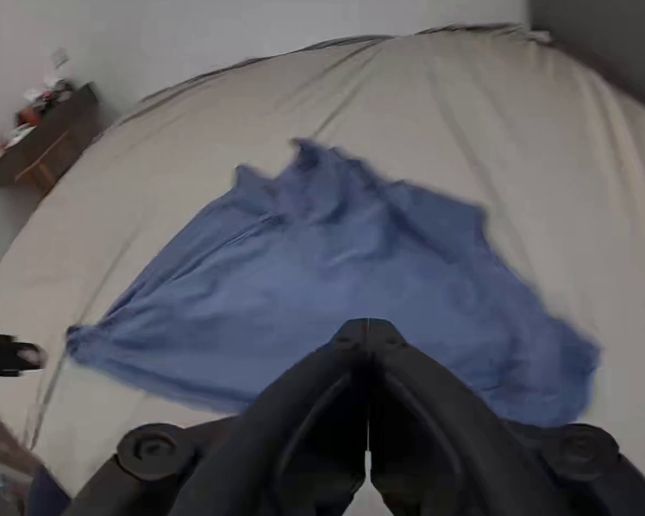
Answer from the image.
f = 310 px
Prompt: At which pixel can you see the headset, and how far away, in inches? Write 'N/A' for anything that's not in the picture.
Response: N/A

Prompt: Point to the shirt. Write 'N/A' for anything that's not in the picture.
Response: (327, 284)

